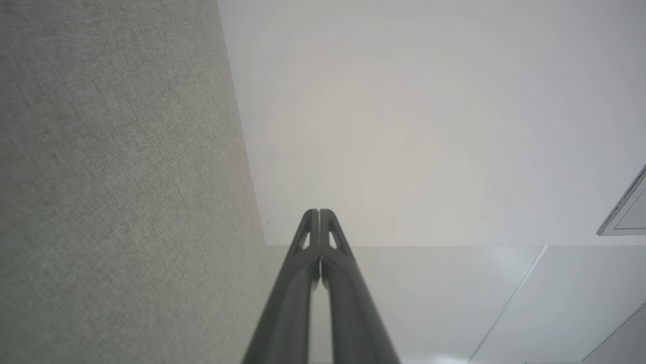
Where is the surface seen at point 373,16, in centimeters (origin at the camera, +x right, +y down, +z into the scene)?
(10.7, -37.6, 51.5)

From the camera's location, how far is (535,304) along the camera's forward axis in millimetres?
1008

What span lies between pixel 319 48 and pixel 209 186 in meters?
0.429

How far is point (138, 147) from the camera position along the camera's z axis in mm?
177

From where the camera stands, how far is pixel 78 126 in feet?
0.437

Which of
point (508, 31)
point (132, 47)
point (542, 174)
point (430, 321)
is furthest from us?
point (430, 321)

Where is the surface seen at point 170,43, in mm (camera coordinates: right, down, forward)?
(-141, -138, 221)

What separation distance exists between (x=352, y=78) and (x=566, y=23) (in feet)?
1.546

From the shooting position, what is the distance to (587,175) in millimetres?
651

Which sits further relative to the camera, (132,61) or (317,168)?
(317,168)

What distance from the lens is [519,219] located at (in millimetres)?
746

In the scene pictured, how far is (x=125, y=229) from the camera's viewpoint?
0.165 metres

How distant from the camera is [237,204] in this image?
388mm

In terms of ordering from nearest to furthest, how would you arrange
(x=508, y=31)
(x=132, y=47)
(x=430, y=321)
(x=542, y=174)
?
(x=132, y=47)
(x=508, y=31)
(x=542, y=174)
(x=430, y=321)

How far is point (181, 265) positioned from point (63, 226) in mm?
113

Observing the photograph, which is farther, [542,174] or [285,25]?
[542,174]

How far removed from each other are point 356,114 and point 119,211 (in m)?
0.550

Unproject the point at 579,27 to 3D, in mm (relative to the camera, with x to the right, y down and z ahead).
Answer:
(553, -358, 490)

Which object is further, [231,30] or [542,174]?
[542,174]

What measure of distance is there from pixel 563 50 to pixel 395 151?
0.426 meters

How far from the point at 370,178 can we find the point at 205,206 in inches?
20.10

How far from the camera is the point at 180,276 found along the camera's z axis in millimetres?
223

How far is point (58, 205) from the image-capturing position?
12.3 cm
